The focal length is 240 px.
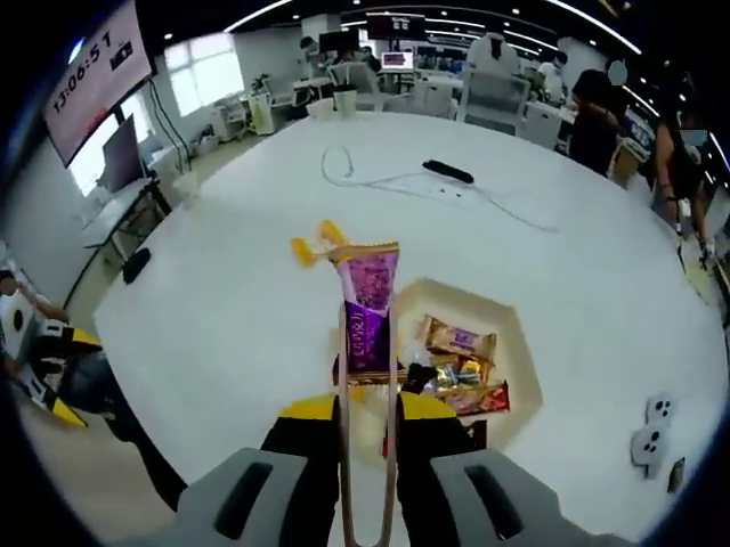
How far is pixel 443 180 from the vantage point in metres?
0.45

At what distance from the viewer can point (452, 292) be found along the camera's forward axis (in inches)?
10.08

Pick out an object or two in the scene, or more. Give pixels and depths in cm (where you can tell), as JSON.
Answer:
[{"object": "black remote", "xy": [448, 170], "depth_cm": 45.0}, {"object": "thin cable", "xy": [368, 184]}, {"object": "purple snack packet", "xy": [366, 308], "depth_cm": 12.8}, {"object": "beige container", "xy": [502, 312], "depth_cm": 23.7}, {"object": "yellow wrapped food", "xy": [319, 243], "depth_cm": 33.6}]

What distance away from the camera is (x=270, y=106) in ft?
8.49

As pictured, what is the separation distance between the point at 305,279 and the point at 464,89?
66.05 inches

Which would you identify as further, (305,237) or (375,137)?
(375,137)

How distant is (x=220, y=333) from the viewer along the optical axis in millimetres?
276

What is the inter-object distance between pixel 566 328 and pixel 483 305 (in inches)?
5.69

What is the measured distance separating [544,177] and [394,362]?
668 millimetres

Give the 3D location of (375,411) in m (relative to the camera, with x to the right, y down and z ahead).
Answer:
(0.007, 0.125, 0.208)

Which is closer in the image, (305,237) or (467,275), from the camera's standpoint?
(467,275)

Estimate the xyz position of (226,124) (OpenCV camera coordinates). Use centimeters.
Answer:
(-245.1, -272.0, 297.1)

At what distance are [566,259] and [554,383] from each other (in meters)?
0.22

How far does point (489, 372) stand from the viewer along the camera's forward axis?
212mm

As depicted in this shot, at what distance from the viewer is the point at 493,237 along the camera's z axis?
34.4cm

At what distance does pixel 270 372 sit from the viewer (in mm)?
244

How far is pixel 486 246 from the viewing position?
333mm
